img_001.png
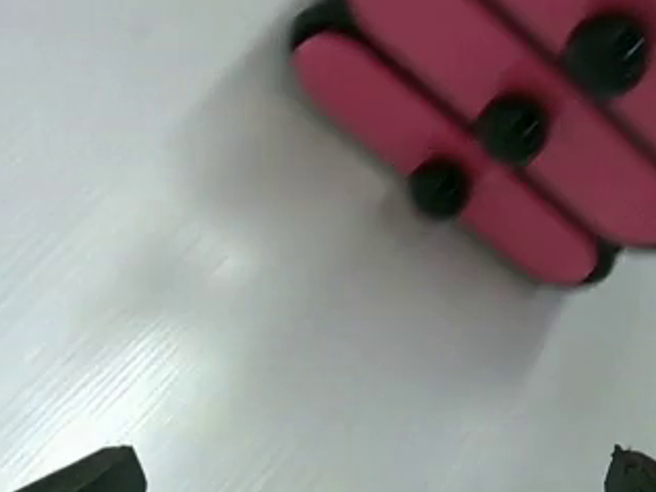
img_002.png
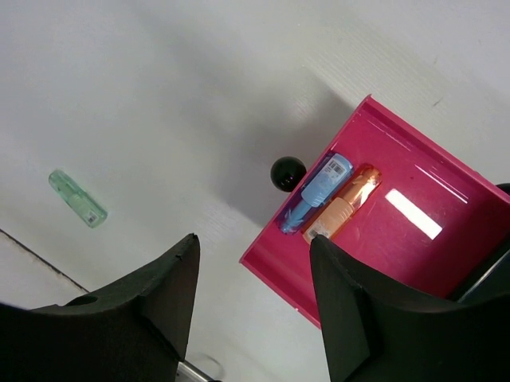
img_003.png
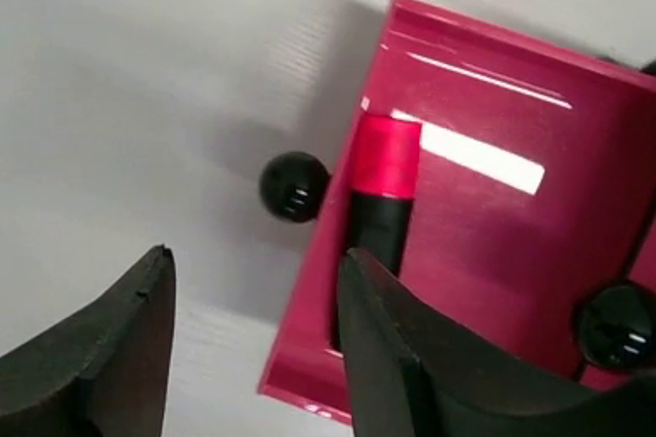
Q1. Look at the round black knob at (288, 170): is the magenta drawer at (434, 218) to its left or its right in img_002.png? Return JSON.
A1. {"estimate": "right"}

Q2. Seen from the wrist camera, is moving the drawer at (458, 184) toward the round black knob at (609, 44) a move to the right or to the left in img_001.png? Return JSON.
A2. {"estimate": "right"}

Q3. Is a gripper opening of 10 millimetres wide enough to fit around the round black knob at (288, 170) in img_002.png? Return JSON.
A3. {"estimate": false}

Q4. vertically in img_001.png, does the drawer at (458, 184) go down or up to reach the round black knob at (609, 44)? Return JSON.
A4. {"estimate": "up"}

